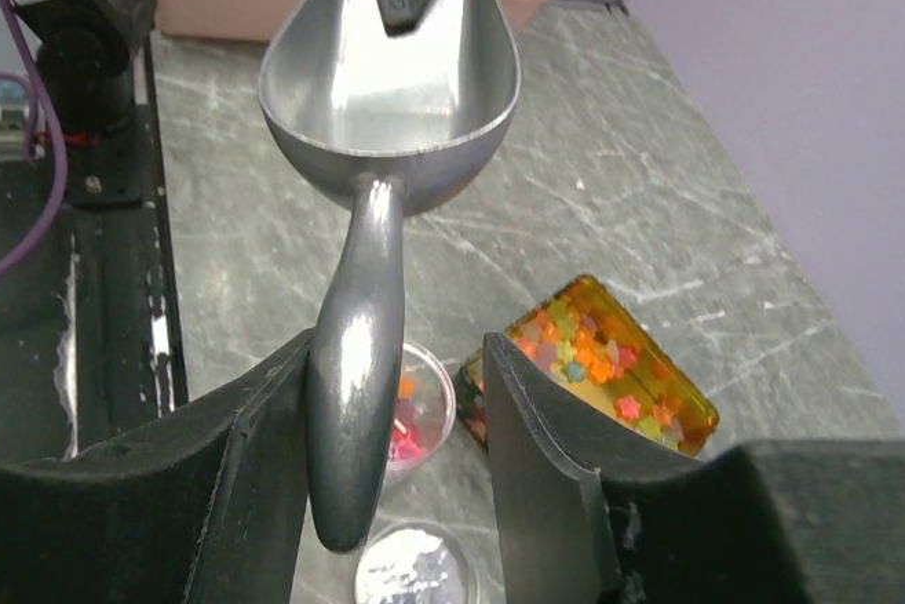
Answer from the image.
(1) From the fingertips, how far forward (along the gripper axis) is the bowl located at 424,404? Measure in cm.
Solution: I'd say 14.4 centimeters.
(2) How far are you from the metal scoop? Measure from the fingertips. Measure in cm.
Solution: About 9.6 centimeters from the metal scoop.
(3) What is the lateral distance, with direction, from the gripper tips to the bowl located at 424,404? Measure in cm.
Solution: Just about 0.5 centimeters to the right.
